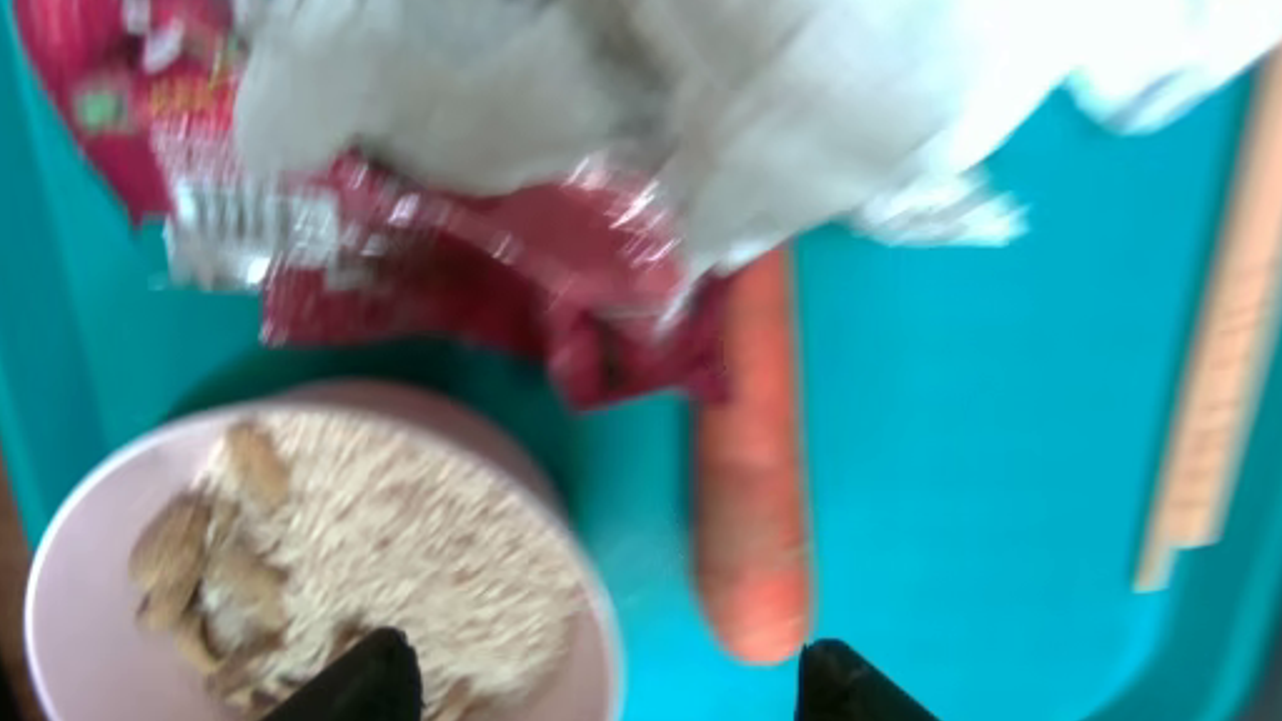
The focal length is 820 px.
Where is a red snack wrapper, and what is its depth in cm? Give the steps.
Pixel: (539, 271)
Edge pixels: (25, 48), (722, 391)
Size in pixels = sqrt((722 - 25)^2 + (391 - 48)^2) = 777 px
Physical size ≈ 13.5 cm
Depth = focal length * physical size / size in pixels = 820 * 13.5 / 777 = 14.2 cm
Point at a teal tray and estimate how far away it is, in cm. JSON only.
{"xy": [990, 356], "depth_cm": 19.2}
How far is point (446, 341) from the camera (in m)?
0.189
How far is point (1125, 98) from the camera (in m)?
0.158
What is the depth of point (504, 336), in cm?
17.7
